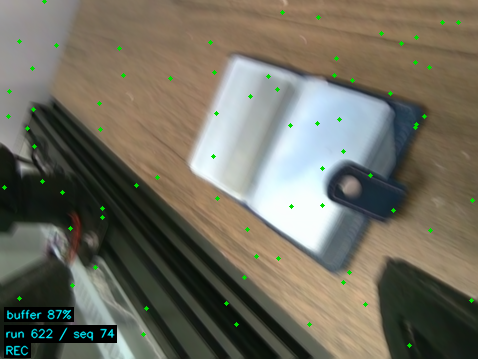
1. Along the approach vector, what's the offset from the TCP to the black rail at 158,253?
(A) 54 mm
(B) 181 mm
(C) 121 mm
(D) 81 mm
B
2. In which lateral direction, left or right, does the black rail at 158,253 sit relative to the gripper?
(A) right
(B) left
B
